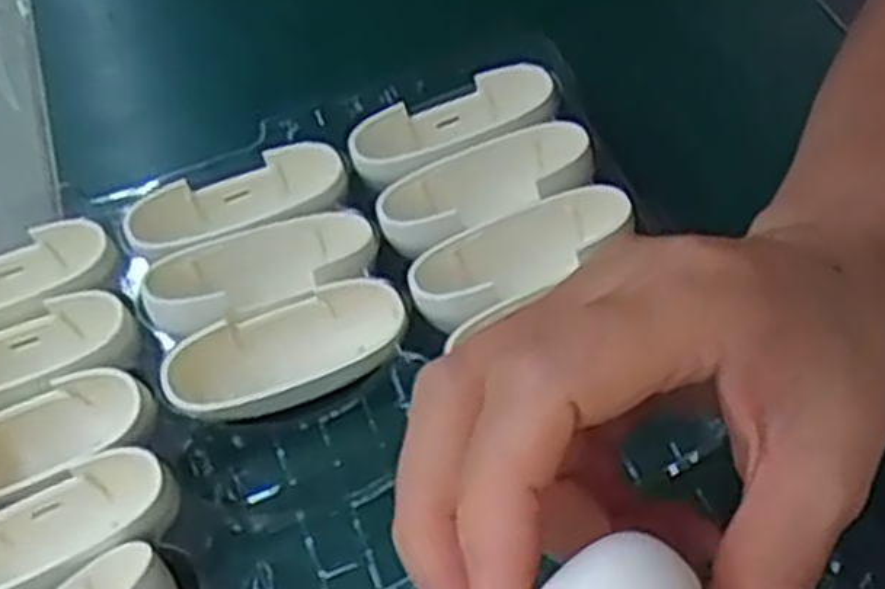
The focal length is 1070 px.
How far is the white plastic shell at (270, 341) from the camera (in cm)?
31.2
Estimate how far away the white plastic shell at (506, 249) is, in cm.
32.2
